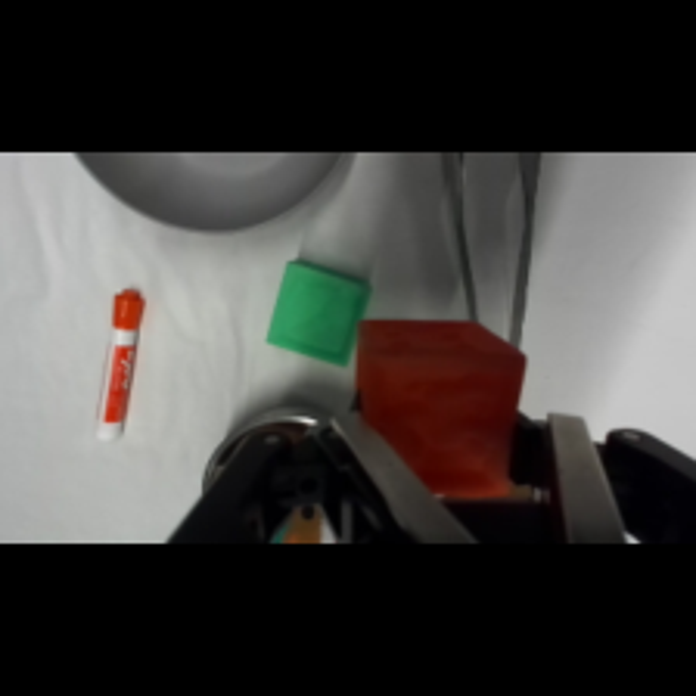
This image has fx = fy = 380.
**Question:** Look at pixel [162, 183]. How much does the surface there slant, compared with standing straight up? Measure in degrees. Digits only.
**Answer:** 27

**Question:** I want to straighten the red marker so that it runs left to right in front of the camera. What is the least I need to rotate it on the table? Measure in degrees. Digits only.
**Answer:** 74

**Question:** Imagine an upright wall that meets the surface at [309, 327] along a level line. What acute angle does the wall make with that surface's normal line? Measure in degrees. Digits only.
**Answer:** 1

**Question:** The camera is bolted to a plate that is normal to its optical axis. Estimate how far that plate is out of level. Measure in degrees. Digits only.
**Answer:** 13

